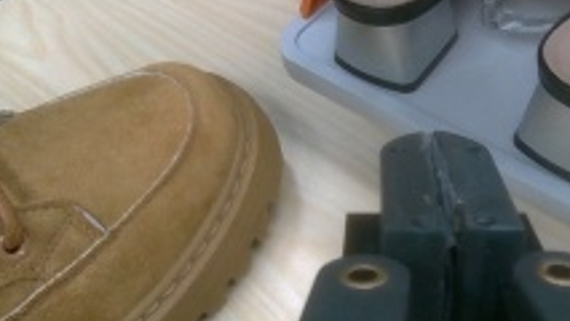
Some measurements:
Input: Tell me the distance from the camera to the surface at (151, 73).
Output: Approx. 25.5cm.
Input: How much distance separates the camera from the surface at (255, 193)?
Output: Approx. 24.8cm.
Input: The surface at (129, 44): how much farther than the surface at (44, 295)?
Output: Approx. 16.7cm.
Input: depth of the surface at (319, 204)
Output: Approx. 27.1cm.
